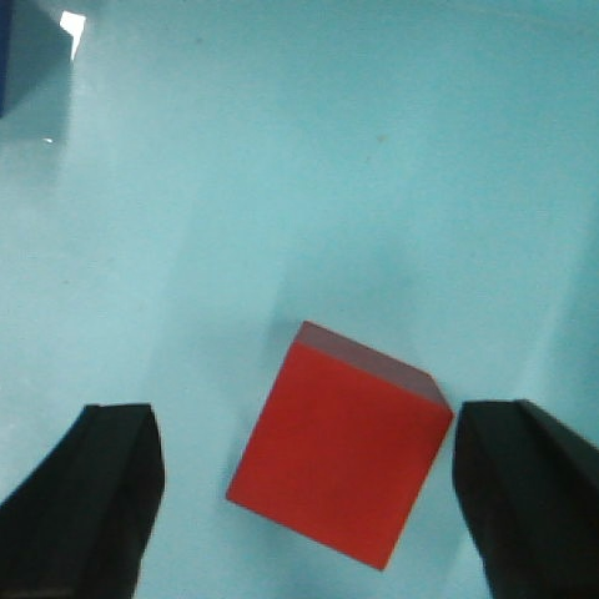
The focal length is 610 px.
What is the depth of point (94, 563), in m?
0.077
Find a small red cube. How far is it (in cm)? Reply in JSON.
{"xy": [351, 429], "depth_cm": 13.1}
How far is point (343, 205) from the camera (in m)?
0.164
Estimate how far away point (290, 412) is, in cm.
13.2
